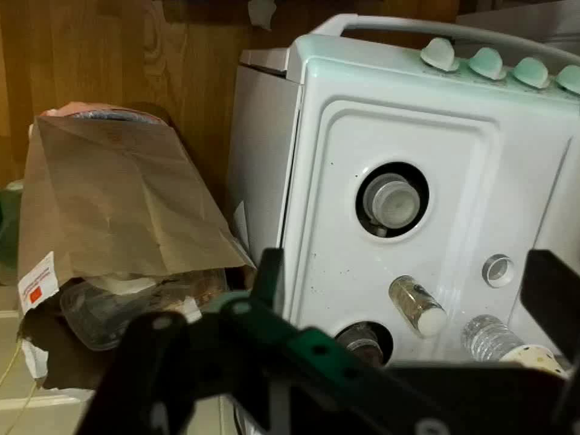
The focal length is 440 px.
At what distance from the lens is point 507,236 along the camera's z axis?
1.911 feet

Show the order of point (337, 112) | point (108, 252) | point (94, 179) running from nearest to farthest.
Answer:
point (337, 112) < point (108, 252) < point (94, 179)

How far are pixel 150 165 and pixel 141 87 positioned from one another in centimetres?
66.1

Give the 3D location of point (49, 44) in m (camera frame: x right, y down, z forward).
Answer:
(-0.623, -0.450, 1.198)

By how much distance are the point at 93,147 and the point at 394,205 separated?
0.467 meters

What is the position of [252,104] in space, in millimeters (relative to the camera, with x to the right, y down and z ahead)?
(-75, -232, 914)

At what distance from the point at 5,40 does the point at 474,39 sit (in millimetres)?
1145

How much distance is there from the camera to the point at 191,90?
1.322m

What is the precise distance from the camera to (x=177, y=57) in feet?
4.196

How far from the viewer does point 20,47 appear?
1188 mm

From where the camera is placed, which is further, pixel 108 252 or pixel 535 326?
pixel 535 326

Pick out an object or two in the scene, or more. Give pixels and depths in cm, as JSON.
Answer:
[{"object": "paper bag", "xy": [116, 199], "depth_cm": 61.2}]

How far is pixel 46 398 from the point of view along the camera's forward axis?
830mm

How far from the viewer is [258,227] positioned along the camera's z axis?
710 mm

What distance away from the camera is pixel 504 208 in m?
0.569

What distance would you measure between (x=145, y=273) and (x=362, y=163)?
0.971ft

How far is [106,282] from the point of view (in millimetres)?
627

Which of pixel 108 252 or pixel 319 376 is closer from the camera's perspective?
pixel 319 376
